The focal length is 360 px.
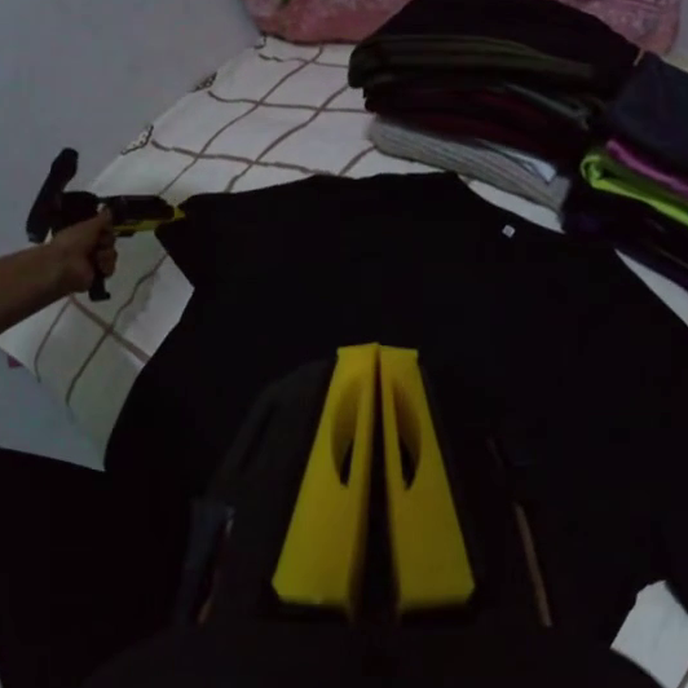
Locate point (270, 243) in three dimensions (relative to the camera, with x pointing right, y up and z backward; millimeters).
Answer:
(-108, 147, -520)

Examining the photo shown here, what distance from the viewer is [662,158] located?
264 millimetres

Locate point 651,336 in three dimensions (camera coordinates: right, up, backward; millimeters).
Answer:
(359, 22, -329)

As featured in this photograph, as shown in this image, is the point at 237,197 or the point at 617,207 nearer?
the point at 617,207

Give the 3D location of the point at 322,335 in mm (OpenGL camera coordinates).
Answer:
(-26, 11, -438)

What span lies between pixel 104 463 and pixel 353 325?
425 millimetres

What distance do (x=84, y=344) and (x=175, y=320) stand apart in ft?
0.745

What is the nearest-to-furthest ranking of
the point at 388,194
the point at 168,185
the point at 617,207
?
the point at 617,207, the point at 388,194, the point at 168,185

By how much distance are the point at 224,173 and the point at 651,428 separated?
0.801 metres

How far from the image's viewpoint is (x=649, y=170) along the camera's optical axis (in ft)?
0.920

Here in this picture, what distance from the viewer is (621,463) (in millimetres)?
288

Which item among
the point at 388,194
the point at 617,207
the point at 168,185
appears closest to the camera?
the point at 617,207

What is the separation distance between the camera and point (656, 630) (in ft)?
0.677

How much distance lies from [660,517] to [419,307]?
0.362 m

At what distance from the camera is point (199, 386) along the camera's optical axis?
0.457 metres

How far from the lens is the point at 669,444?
276mm

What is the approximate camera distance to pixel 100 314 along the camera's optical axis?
60.1 centimetres

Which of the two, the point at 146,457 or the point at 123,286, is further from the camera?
the point at 123,286

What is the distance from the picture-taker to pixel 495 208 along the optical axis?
460 mm

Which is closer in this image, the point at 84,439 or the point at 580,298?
the point at 580,298

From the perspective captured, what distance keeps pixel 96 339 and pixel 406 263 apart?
55.1cm

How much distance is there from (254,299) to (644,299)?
50.8 cm

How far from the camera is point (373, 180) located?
53.3cm
